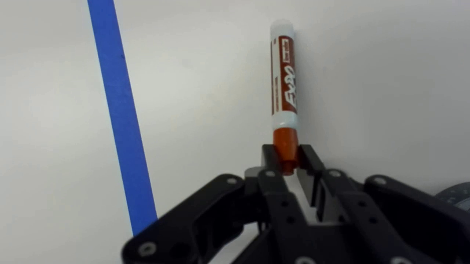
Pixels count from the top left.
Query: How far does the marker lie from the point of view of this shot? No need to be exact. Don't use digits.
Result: One hundred eighty-seven millimetres
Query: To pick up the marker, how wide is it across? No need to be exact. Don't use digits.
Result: Seventeen millimetres
